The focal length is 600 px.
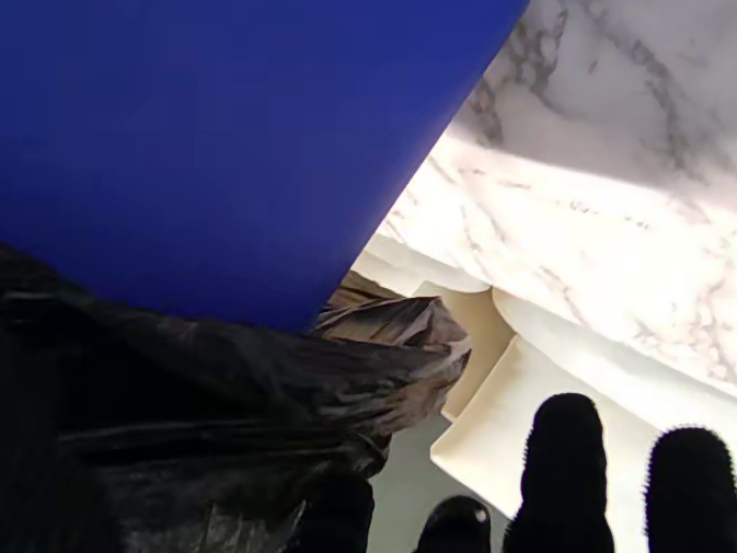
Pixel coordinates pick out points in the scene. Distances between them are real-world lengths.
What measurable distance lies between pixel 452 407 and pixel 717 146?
0.38 metres

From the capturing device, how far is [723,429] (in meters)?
0.45

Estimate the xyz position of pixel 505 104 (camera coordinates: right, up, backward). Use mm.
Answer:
(64, 78, -283)

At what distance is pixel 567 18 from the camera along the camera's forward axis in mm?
221

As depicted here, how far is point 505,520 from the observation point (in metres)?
0.49

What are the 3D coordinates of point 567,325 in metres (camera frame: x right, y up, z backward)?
(0.174, -0.044, -0.512)

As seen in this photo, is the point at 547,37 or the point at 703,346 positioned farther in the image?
the point at 703,346

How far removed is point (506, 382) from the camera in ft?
1.82

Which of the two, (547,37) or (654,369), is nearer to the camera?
(547,37)

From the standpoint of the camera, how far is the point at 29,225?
0.329 feet

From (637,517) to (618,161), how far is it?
0.33 m

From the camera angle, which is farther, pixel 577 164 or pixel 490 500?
pixel 490 500

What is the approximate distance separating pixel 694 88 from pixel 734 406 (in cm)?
33.4

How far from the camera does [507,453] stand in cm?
51.9

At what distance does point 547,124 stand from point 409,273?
1.289ft

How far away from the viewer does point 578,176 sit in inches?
11.32

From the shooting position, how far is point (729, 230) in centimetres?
24.6

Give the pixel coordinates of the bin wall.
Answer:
(147, 106)
